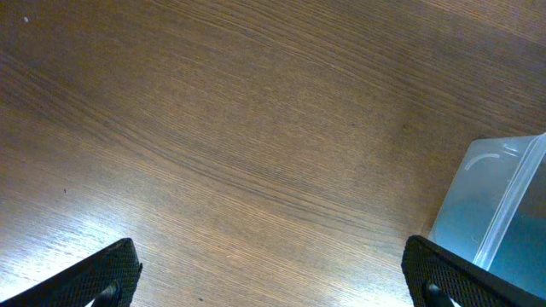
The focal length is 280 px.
<question>Looking down the gripper's axis, how far ahead of the tips is the container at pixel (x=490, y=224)? Use centimeters. Reply in plain English.</question>
<answer>The axial distance from the jaws to the container is 9.4 centimeters.</answer>
<question>Does the container appear on the left or right relative to the tool tip? Reply in plain English.</question>
<answer>Relative to the gripper, the container is on the right.</answer>
